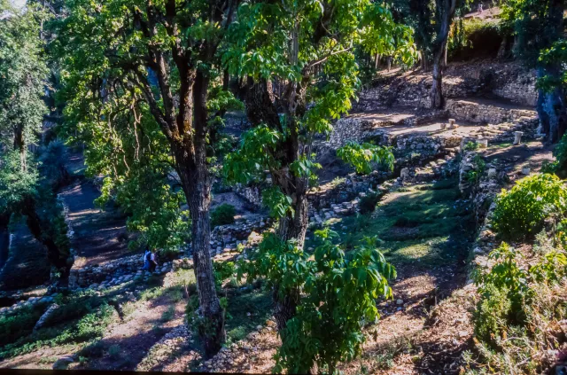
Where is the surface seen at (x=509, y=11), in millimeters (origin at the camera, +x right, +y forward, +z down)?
(10148, 18344, -7904)

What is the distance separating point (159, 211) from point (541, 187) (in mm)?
7289

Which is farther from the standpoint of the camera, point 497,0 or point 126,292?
point 497,0

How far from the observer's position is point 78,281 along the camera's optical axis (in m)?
13.1

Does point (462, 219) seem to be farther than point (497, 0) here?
No

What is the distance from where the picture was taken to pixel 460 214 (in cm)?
1001

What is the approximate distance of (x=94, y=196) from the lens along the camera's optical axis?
23.0 m

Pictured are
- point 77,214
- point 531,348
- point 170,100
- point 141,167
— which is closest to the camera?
point 531,348

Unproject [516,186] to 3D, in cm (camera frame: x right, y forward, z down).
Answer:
(339, 595, -1)

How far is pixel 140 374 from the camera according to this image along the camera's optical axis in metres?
2.34

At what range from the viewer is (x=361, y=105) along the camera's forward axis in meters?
25.7

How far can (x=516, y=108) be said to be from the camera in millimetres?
18078

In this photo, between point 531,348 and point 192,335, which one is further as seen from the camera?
point 192,335

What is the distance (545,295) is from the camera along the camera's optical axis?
3729 mm

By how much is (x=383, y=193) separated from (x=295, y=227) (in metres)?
9.88

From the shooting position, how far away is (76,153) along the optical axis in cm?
3247

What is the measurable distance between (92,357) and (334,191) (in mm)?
9752

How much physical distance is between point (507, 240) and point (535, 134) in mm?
9131

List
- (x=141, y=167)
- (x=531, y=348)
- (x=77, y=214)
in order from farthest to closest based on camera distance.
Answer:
(x=77, y=214) → (x=141, y=167) → (x=531, y=348)

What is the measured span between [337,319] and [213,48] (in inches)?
179

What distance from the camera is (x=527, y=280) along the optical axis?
13.2 ft

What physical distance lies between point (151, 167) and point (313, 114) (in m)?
5.60

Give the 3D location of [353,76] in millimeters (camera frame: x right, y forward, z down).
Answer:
(702, 4129, -1118)
